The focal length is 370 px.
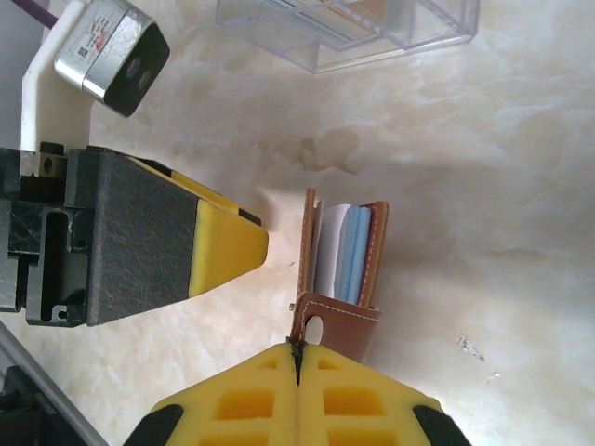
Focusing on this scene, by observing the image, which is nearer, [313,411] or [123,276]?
[313,411]

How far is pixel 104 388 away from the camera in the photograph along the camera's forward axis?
1.079ft

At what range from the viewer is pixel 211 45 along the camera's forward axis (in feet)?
0.963

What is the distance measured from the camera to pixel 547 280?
0.498 feet

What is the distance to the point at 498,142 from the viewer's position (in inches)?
6.61

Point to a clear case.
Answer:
(352, 28)

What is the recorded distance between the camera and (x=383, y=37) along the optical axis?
0.193m

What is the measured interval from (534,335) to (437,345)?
0.041m

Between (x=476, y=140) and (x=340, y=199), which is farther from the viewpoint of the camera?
(x=340, y=199)

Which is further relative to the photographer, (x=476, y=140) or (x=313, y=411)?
(x=476, y=140)

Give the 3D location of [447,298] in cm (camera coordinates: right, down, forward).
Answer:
(7.1, 3.4, 17.3)

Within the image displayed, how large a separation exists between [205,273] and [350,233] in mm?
55

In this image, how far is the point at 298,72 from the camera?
0.239m

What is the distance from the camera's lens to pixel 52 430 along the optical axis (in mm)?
355

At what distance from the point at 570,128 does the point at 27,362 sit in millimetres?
543

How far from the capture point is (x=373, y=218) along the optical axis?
0.142 meters

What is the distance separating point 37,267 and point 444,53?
0.205 metres

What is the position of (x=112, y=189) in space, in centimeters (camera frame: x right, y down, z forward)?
(-6.1, -1.3, 12.0)
